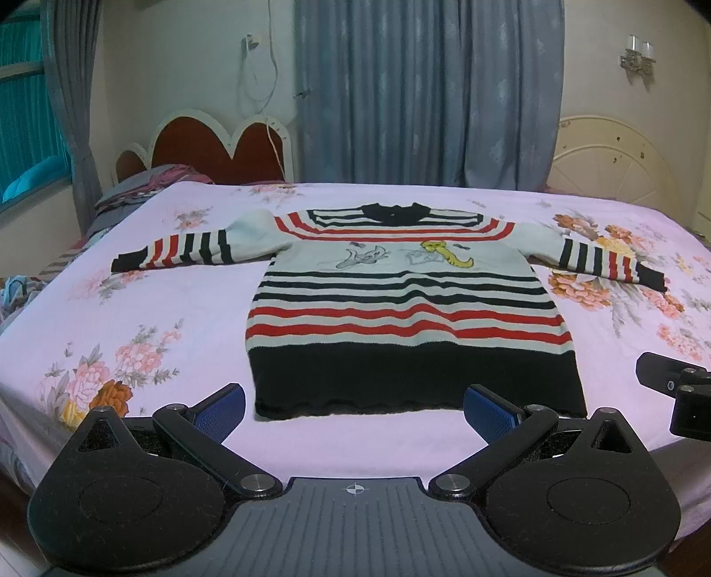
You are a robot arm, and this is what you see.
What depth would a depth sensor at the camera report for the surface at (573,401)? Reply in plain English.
28.6 cm from the camera.
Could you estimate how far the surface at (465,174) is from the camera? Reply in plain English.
It's about 174.5 cm away.
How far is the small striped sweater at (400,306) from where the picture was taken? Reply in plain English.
Roughly 43.2 cm.
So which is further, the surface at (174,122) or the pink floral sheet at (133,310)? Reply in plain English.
The surface at (174,122) lies farther out.
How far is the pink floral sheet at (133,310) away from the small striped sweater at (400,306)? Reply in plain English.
It comes to 39.7 cm.
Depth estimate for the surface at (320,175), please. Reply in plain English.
The depth is 187.2 cm.
